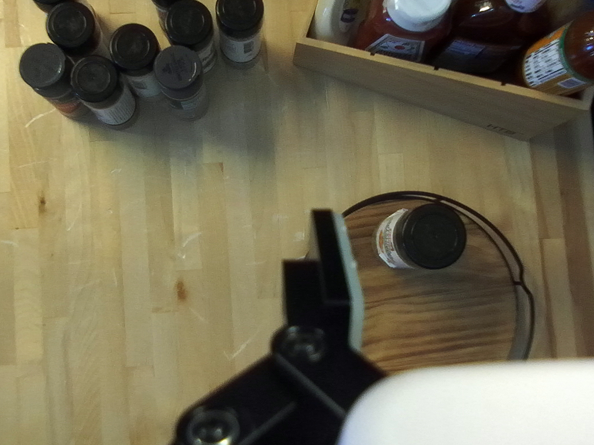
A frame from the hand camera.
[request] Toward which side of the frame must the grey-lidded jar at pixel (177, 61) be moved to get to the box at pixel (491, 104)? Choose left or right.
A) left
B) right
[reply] B)
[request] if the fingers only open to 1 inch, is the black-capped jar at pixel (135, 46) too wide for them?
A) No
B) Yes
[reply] B)
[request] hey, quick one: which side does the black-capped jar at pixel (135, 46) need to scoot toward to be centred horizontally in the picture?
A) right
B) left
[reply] A)
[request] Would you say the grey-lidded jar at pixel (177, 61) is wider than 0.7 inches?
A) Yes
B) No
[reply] A)
